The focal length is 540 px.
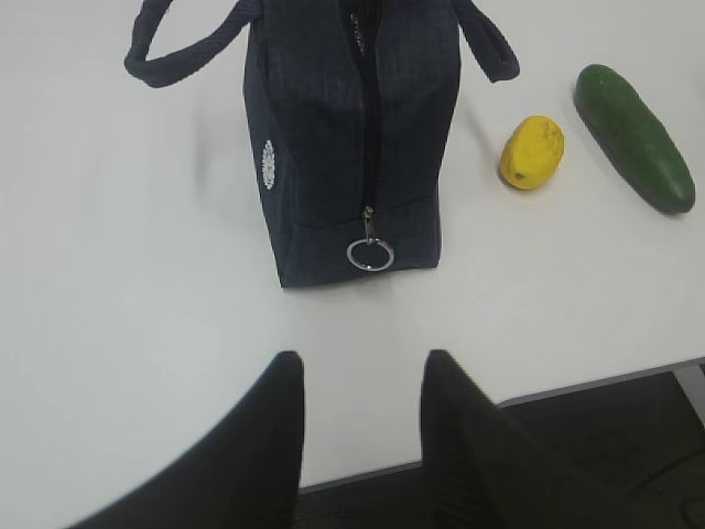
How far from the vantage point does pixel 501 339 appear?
41.8 centimetres

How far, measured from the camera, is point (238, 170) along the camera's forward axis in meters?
0.508

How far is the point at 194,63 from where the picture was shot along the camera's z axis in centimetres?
33.2

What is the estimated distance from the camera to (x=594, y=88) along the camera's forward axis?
1.777ft

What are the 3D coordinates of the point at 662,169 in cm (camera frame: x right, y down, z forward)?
(27.2, -6.8, 48.1)

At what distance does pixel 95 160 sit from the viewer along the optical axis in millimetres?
510

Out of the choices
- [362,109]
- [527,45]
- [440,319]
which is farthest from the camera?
[527,45]

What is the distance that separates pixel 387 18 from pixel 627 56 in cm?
42.2

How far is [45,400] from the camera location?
1.259ft

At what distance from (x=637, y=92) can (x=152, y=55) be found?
52.4 cm

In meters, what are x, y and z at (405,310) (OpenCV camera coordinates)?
(0.042, 0.051, 0.430)

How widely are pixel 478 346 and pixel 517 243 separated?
0.107 m

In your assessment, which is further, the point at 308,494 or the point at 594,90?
the point at 594,90

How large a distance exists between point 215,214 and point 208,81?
0.588 feet

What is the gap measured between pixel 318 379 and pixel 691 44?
581 mm

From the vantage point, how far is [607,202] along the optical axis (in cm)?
49.8

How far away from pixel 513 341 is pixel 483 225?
0.363 feet

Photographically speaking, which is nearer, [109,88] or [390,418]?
[390,418]

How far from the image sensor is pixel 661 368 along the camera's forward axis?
414 mm

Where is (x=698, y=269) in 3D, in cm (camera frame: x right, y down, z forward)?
(29.1, 1.9, 45.9)

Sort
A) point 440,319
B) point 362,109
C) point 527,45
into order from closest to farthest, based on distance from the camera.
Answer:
1. point 362,109
2. point 440,319
3. point 527,45

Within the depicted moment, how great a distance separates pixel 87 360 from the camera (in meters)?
0.401

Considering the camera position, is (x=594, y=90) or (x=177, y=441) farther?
(x=594, y=90)
